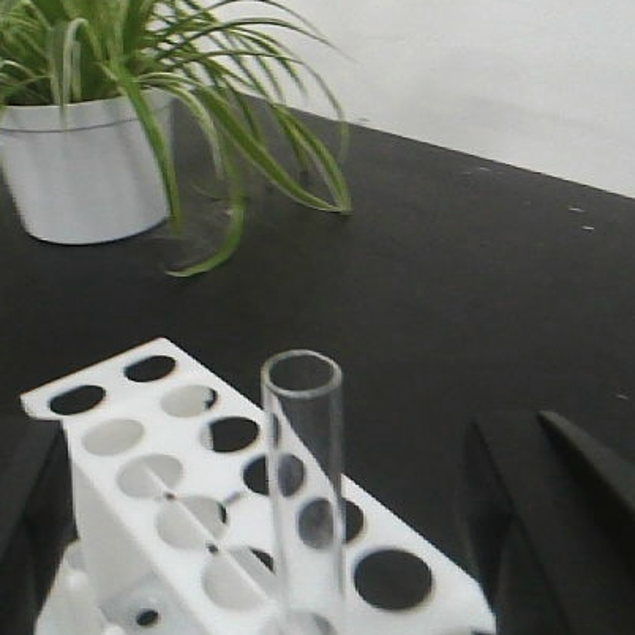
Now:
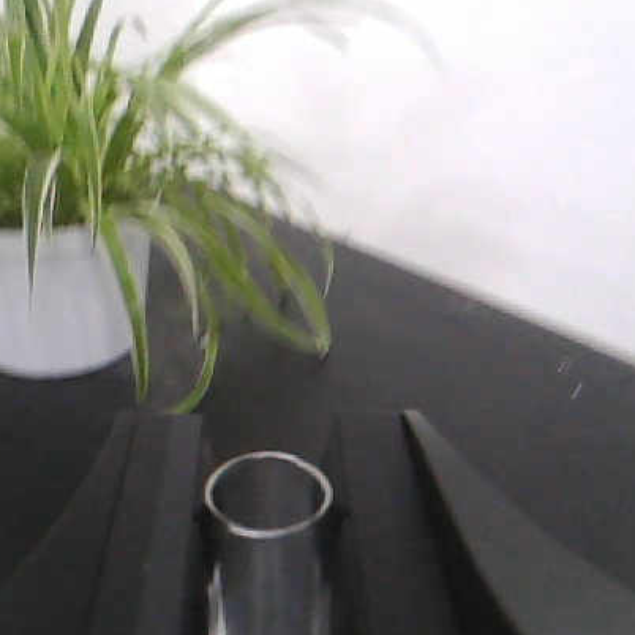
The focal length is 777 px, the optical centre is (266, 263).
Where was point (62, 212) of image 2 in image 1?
[85, 88]
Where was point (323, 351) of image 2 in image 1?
[344, 209]
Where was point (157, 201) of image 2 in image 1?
[176, 73]
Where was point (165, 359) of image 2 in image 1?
[194, 226]
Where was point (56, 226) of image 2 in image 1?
[81, 100]
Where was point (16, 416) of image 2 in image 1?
[61, 277]
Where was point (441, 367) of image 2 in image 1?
[456, 216]
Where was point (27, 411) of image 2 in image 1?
[71, 273]
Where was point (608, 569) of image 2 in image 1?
[613, 358]
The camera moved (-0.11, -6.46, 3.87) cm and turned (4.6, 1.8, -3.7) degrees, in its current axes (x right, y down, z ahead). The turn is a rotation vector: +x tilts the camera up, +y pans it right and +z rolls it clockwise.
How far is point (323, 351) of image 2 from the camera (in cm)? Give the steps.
Same point in image 1: (344, 209)
Lens distortion: small
With the camera's turn undone = (344, 209) rotated by (-4.6, -1.8, 3.7) degrees = (321, 276)
Shift in y = 276 - 351 = -75 px
Pixels from centre = 276 - 263 = 13 px
Depth = (focal length * move down - pixels from centre * move ahead) / shift = (777 * (-6.46) - 13 * 3.87) / (-75) = (-5019.42 - 50.31) / (-75) = -5069.73 / (-75) = 67.6 cm
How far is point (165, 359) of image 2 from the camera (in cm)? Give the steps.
Same point in image 1: (194, 226)
Lens distortion: small
With the camera's turn undone = (194, 226) rotated by (-4.6, -1.8, 3.7) degrees = (170, 283)
Shift in y = 283 - 359 = -76 px
Pixels from centre = 283 - 263 = 20 px
Depth = (focal length * move down - pixels from centre * move ahead) / shift = (777 * (-6.46) - 20 * 3.87) / (-76) = (-5019.42 - 77.4) / (-76) = -5096.82 / (-76) = 67.1 cm
